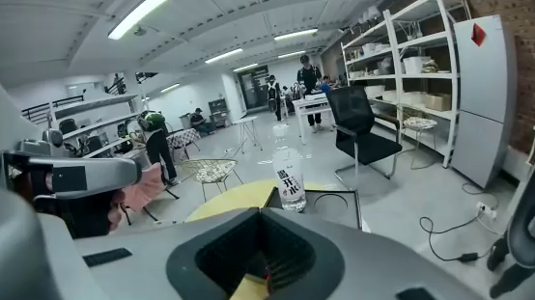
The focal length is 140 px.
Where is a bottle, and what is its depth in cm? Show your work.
Position in the image: (286, 159)
Endpoints: (274, 170), (301, 166)
Apparent size = √((301 - 274)² + (170 - 166)²) = 27 px
Real size ≈ 5.8 cm
Depth = focal length · real size / apparent size = 140 · 5.8 / 27 = 30.1 cm
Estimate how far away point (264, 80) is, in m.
4.883
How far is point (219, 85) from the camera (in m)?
4.743
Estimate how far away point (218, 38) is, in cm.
357.5
